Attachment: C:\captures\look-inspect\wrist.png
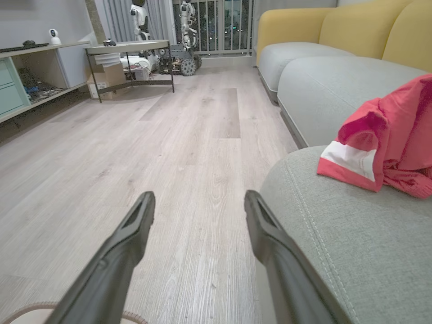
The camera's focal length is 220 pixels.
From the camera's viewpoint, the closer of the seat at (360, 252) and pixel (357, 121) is the seat at (360, 252).
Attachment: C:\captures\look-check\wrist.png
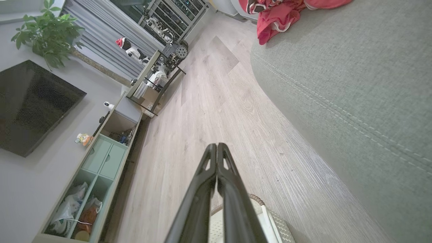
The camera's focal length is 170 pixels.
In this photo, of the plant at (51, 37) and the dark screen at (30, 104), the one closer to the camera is the dark screen.
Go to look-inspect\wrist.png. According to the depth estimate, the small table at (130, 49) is 1982 mm from the camera.
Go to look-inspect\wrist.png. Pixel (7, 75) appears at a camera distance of 1307 mm.
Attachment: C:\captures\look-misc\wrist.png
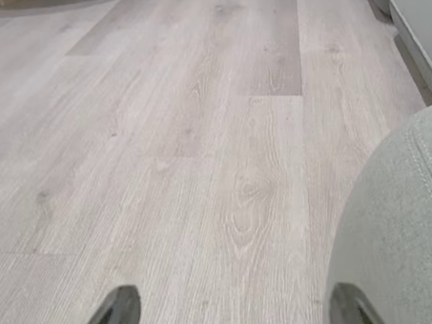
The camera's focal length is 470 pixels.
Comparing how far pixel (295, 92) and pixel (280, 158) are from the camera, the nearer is pixel (280, 158).
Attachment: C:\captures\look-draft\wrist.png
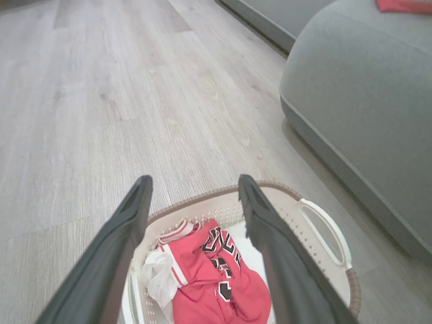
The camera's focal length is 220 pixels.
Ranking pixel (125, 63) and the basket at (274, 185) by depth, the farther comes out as pixel (125, 63).
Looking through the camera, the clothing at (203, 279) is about 344 mm away.
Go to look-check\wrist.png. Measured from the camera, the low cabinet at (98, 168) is 1502 mm away.
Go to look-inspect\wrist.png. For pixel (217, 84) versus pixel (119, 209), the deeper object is pixel (217, 84).
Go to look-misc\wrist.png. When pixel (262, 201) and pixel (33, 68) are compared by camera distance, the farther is pixel (33, 68).
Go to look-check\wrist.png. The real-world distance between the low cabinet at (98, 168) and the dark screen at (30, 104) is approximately 1228 mm.
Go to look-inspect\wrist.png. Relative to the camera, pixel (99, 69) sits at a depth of 2041 mm.
